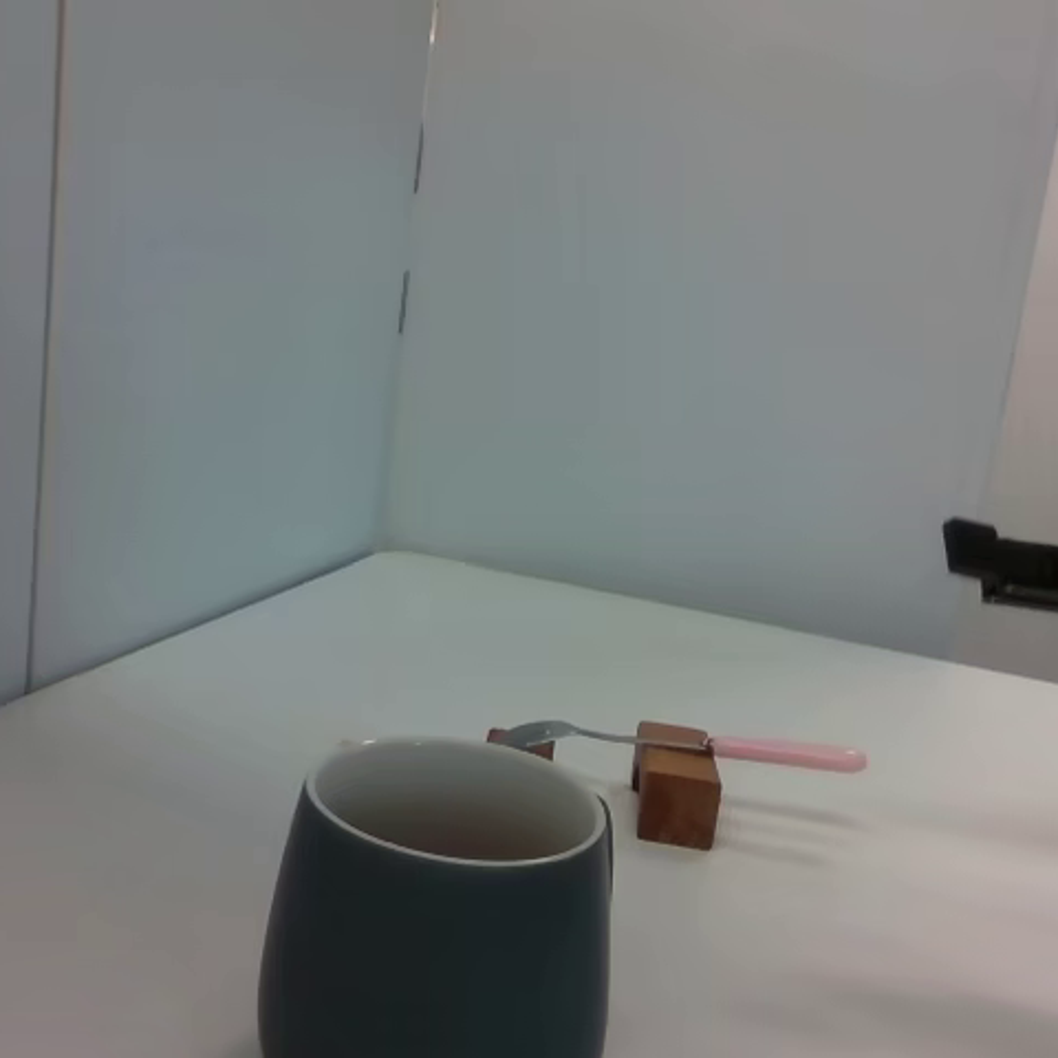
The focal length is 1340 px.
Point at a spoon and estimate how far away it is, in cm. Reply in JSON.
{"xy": [768, 750], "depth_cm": 58.6}
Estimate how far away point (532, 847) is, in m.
0.383
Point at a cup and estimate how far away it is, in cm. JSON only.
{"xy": [439, 926], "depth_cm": 32.5}
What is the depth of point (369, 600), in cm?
85.4
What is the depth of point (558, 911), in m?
0.327
